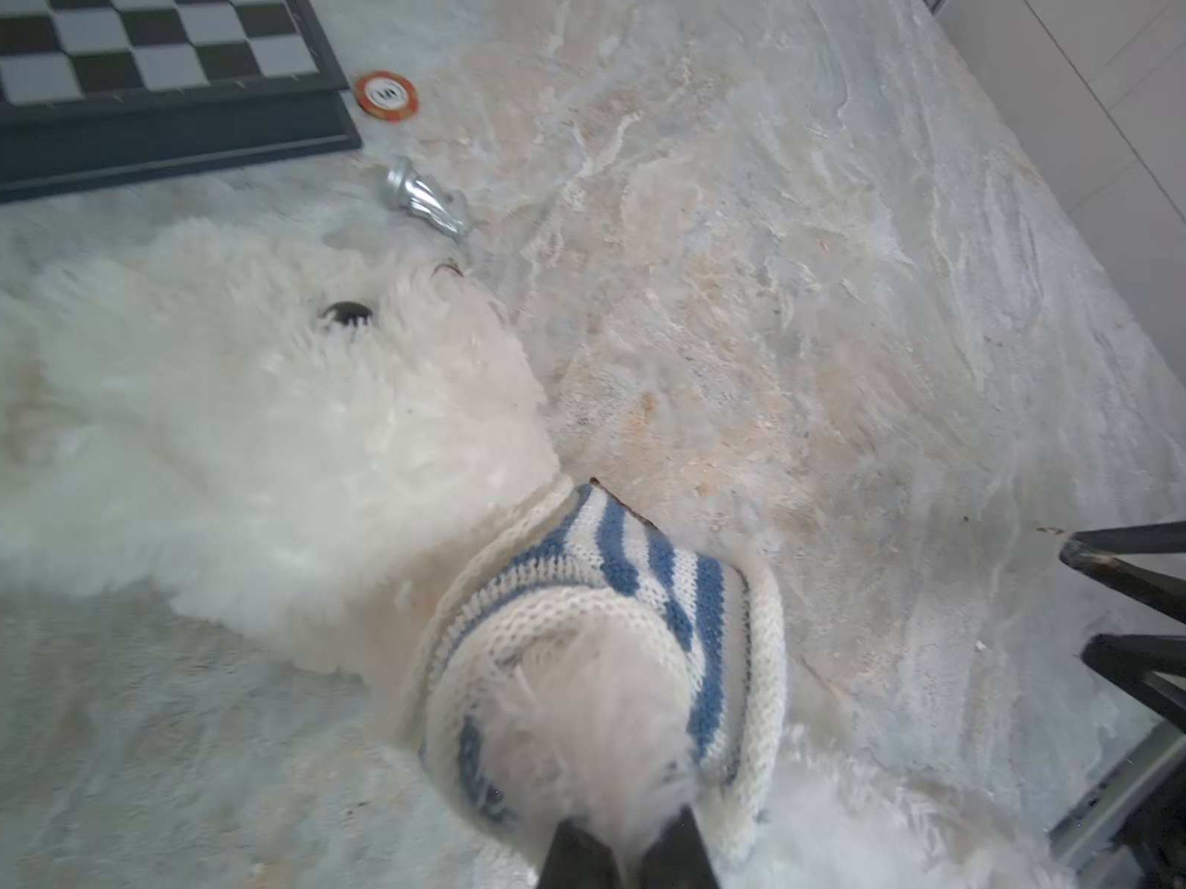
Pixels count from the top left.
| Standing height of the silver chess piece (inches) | 1.0 |
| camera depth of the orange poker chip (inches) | 13.4 |
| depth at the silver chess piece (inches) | 11.9 |
